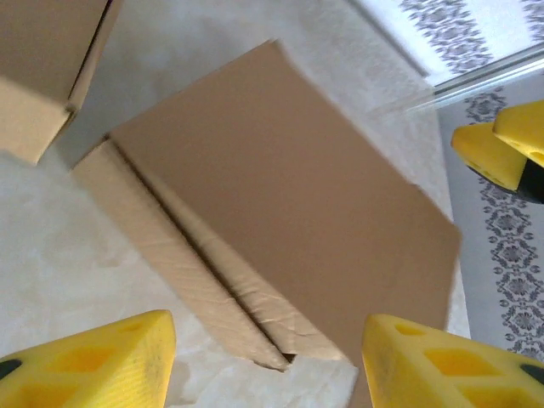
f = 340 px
Q: closest to cam between the spot at (x=329, y=71) and the spot at (x=44, y=185)? Tell me briefly.
A: The spot at (x=44, y=185), it seems.
Q: Pick the farther one: the spot at (x=360, y=277) or the spot at (x=337, y=14). Tell me briefly.
A: The farther one is the spot at (x=337, y=14).
Q: What depth does the camera see the spot at (x=275, y=187) at in centimeters? Tell me briefly.
A: 17.5 centimeters or so.
Q: So which is further, the spot at (x=444, y=142) or the spot at (x=55, y=14)? Tell me briefly.
A: The spot at (x=444, y=142) is farther.
